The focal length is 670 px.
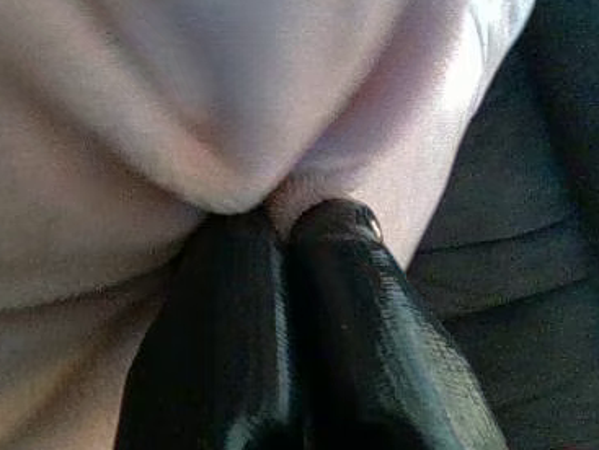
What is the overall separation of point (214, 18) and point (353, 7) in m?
0.016

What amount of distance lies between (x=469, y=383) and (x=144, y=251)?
0.038m

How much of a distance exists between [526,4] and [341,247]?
1.096 ft

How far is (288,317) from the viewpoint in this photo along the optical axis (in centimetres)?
6.9

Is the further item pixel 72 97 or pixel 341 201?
pixel 341 201

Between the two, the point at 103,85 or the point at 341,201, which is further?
the point at 341,201

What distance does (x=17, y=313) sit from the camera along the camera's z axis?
0.076 meters

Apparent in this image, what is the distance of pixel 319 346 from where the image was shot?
0.220ft

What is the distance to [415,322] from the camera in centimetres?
6.7

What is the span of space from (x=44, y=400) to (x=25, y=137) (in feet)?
0.129

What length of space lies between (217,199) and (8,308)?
0.090 ft

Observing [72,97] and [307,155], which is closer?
[72,97]

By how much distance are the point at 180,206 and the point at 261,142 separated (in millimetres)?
12

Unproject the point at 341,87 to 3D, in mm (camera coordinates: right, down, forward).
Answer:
(5, -16, 77)

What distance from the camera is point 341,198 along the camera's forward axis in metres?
0.085

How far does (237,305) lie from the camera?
0.067 meters

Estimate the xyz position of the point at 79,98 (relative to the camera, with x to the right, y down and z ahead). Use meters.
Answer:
(-0.022, -0.013, 0.063)

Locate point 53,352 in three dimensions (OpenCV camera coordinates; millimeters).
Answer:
(-31, 16, 82)

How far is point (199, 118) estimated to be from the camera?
0.071m

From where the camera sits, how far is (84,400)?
0.088m

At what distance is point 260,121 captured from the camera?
0.239ft
